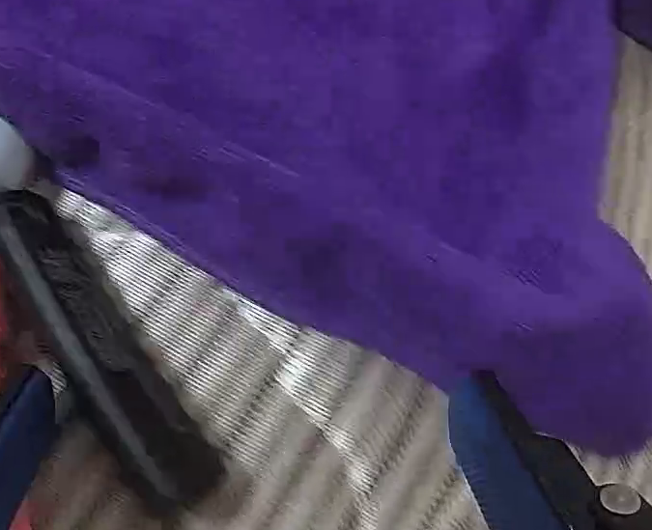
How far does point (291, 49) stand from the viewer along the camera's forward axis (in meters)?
0.176

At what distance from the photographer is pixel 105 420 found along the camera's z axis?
0.109m

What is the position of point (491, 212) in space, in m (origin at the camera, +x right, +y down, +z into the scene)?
(0.042, -0.013, 0.147)

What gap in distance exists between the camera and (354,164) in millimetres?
159

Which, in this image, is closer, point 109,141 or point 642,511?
point 642,511

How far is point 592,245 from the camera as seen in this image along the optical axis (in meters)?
0.118

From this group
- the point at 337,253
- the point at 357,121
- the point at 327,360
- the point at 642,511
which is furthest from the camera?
the point at 357,121

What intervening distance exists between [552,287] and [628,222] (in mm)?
88

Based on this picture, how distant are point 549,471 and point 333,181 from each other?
95 millimetres

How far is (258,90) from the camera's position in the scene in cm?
16.5

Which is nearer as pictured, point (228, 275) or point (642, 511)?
point (642, 511)

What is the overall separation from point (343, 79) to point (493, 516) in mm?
130

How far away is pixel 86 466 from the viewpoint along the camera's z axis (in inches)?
4.43

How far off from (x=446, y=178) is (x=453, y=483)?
8.1 centimetres

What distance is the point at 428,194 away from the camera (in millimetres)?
158

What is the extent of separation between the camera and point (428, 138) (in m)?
0.168

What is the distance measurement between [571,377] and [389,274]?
0.047 meters

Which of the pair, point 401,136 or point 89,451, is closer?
point 89,451

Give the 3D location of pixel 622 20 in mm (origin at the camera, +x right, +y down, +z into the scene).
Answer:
(137, -105, 228)

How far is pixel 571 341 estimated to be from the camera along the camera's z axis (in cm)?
11.2

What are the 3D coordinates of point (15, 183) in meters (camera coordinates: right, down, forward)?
(-0.074, -0.019, 0.128)

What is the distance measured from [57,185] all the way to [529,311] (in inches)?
4.44

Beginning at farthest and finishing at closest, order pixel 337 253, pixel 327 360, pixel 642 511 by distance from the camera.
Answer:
pixel 327 360 > pixel 337 253 > pixel 642 511
